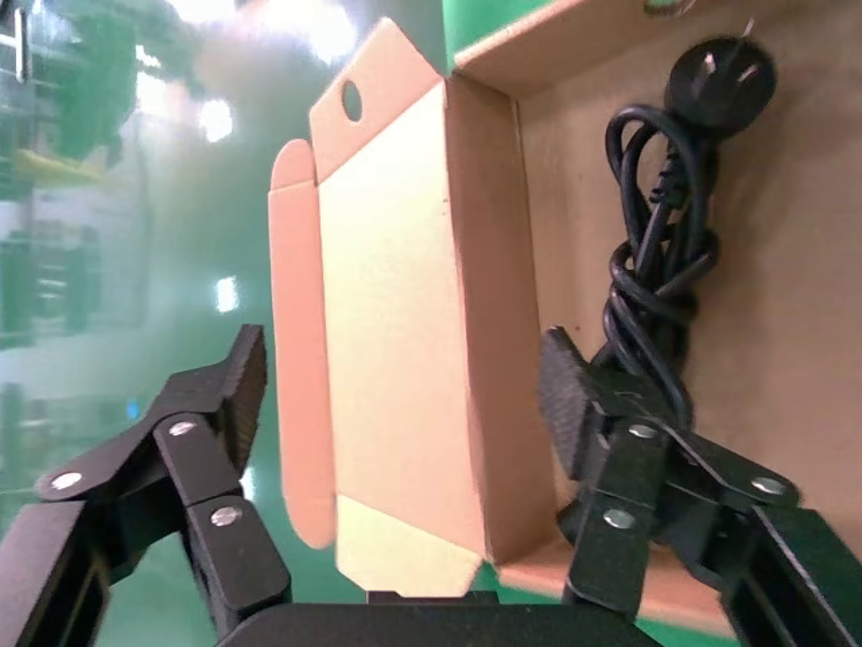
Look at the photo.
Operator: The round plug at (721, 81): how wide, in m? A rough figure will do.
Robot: Around 0.04 m across.
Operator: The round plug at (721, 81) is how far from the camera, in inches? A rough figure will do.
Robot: Its depth is about 9 in.
